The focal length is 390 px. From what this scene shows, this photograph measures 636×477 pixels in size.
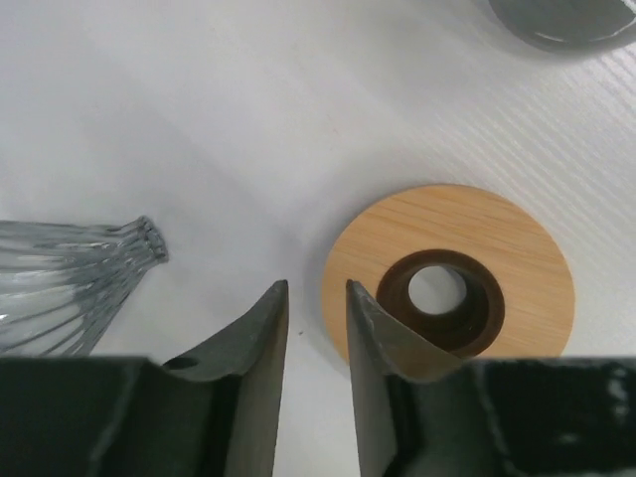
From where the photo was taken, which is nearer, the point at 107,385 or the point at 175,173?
the point at 107,385

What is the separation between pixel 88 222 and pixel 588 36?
29.7cm

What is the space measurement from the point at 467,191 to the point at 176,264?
0.181 metres

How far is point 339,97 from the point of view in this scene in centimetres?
19.8

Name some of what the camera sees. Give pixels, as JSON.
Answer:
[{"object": "wooden ring", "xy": [447, 220]}]

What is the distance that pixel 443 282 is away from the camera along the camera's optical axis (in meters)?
0.210

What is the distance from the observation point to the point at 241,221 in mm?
231

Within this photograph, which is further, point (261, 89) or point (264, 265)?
point (264, 265)

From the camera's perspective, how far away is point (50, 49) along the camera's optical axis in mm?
232

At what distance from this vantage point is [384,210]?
18.8 cm

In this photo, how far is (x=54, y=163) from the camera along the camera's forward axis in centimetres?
25.4

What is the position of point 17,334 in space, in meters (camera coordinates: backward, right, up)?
(-0.283, -0.224, -0.068)

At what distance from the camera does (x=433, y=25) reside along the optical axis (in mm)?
179

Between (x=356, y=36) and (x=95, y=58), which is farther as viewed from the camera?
(x=95, y=58)

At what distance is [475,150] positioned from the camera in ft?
0.619

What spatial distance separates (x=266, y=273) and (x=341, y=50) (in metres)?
0.130

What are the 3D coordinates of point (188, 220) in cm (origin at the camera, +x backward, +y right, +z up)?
(-24.0, -8.2, 1.3)
